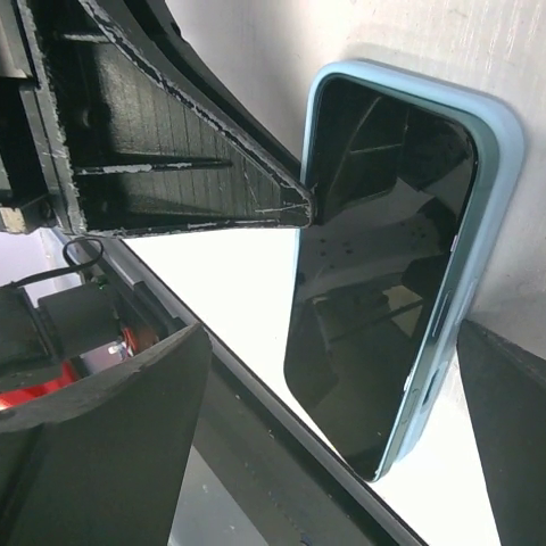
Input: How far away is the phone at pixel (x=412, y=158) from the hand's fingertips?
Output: The phone at pixel (x=412, y=158) is 6.1 cm away.
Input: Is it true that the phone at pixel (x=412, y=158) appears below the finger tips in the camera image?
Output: No.
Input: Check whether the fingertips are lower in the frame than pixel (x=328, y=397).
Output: No.
